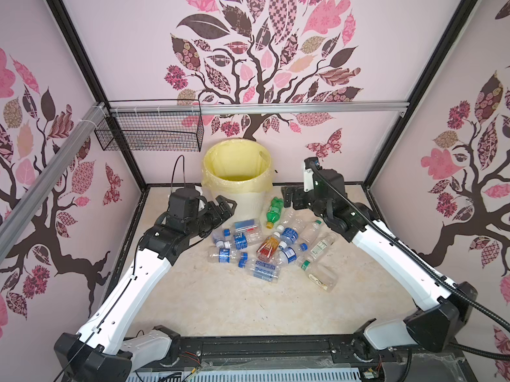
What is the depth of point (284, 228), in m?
1.03
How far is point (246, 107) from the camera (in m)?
0.95
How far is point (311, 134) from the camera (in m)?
1.08
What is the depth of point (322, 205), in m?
0.58
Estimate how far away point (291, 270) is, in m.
0.93
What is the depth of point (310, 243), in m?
0.97
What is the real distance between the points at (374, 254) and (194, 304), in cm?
64.4
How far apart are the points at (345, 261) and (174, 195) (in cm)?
75.1
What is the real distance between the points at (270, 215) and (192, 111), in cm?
53.5
